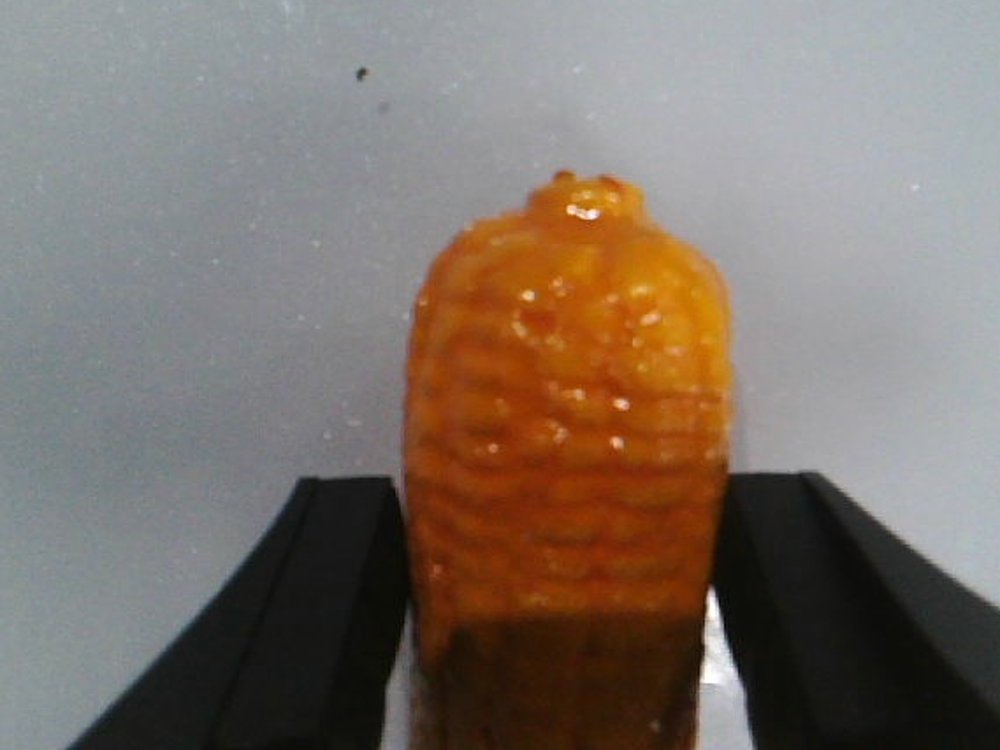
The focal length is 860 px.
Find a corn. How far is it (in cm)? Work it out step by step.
Location: (570, 403)
Edges: (405, 461), (726, 461)
Apparent size = 726 - 405 = 321 px
Actual size ≈ 3.8 cm
Depth = focal length × actual size / apparent size = 860 × 3.8 / 321 = 10.2 cm
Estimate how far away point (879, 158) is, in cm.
13.8
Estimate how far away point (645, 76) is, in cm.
13.6
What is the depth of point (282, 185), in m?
0.136
